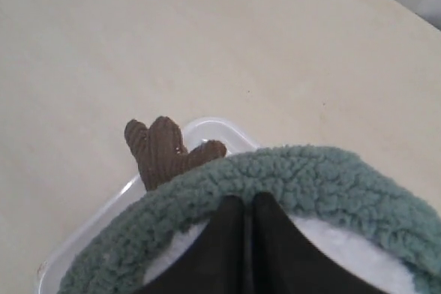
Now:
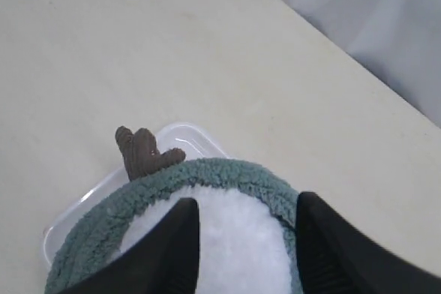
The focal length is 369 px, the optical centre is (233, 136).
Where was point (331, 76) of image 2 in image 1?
[399, 45]
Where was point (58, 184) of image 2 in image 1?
[54, 207]
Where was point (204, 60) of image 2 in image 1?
[232, 35]
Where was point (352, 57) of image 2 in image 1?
[424, 19]
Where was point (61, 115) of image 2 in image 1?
[55, 117]
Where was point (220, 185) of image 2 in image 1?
moved
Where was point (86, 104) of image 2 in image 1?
[87, 101]
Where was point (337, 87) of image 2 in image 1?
[407, 59]
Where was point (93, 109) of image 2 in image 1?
[95, 107]
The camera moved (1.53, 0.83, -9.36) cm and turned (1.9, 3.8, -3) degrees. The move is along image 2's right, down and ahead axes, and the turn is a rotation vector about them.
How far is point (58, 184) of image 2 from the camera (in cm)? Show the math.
Same point in image 1: (54, 207)
Lens distortion: small
Corrected for the turn = (54, 207) rotated by (-1.9, -3.8, 3) degrees = (17, 212)
Shift in x = 17 − 58 = -41 px
Pixels from centre = 17 − 233 = -216 px
Depth = (focal length × move right − pixels from centre × move ahead) ÷ shift = (369 × 1.53 − (-216) × (-9.36)) ÷ (-41) = (564.57 − 2021.76) ÷ (-41) = -1457.19 ÷ (-41) = 35.5 cm
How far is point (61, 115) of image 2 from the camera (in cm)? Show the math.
Same point in image 1: (55, 117)
Lens distortion: small
Corrected for the turn = (55, 117) rotated by (-1.9, -3.8, 3) degrees = (25, 119)
Shift in x = 25 − 61 = -36 px
Pixels from centre = 25 − 233 = -208 px
Depth = (focal length × move right − pixels from centre × move ahead) ÷ shift = (369 × 1.53 − (-208) × (-9.36)) ÷ (-36) = (564.57 − 1946.88) ÷ (-36) = -1382.31 ÷ (-36) = 38.4 cm
